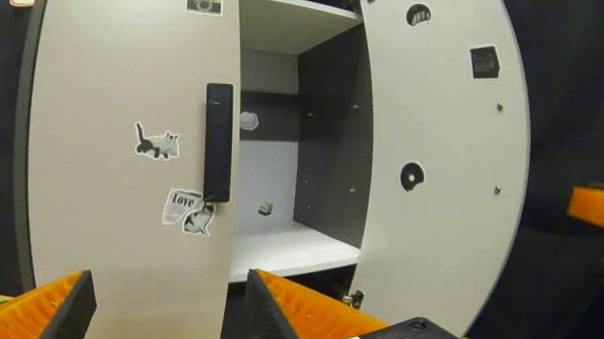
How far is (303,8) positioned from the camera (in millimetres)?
421

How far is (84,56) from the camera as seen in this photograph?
0.250 m

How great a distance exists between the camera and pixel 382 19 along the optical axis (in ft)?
1.381

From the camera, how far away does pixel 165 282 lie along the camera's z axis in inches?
13.00

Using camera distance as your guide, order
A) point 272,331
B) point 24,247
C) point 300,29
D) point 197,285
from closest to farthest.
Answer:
1. point 272,331
2. point 24,247
3. point 197,285
4. point 300,29

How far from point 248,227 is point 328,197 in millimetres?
178

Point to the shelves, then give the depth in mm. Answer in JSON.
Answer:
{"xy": [292, 249], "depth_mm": 518}

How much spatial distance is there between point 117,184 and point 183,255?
122mm

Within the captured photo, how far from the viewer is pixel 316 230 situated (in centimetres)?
64.5

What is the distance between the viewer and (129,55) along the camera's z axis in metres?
0.276

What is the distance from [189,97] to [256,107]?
0.335 m

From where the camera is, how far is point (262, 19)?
455 mm

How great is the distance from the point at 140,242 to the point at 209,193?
0.341 ft

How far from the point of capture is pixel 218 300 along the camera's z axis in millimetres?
371

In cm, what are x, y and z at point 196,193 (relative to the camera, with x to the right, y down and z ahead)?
(-11.4, 3.1, 33.2)

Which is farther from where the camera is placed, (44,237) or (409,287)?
(409,287)

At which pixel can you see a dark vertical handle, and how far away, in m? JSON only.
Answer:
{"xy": [218, 140], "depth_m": 0.307}

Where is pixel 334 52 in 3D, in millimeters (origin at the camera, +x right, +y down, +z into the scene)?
(74, -237, 557)

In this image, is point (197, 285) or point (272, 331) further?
point (197, 285)
